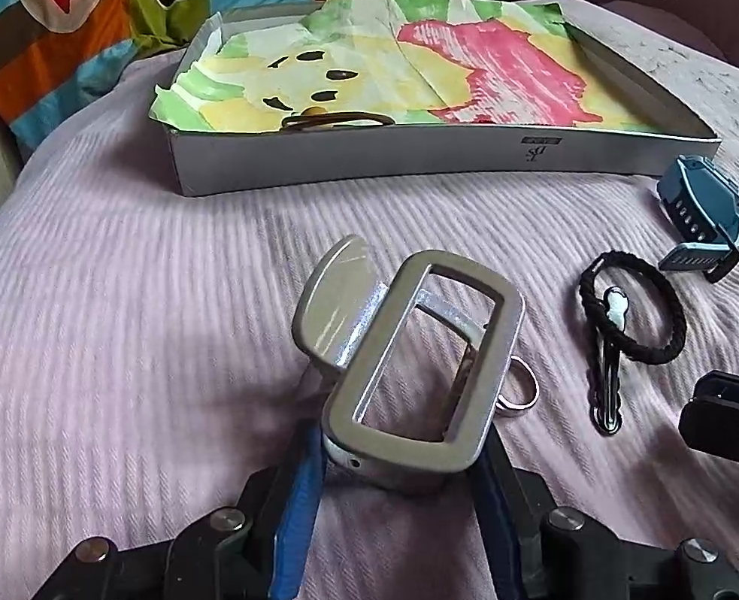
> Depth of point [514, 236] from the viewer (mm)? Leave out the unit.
188
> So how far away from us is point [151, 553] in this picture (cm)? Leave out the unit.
7.2
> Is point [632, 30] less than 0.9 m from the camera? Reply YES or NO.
YES
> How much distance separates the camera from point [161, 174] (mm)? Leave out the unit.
212
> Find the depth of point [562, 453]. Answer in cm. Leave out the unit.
12.5
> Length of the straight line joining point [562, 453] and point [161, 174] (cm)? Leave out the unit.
21.6
